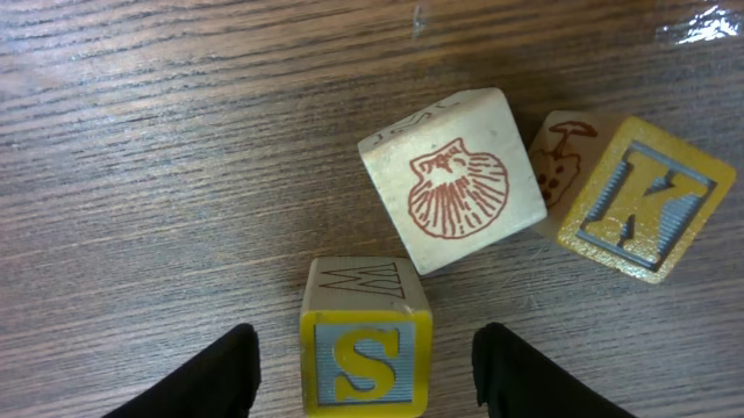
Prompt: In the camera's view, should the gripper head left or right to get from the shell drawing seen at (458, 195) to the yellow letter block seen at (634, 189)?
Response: right

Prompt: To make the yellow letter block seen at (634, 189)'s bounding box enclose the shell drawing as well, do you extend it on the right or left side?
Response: left

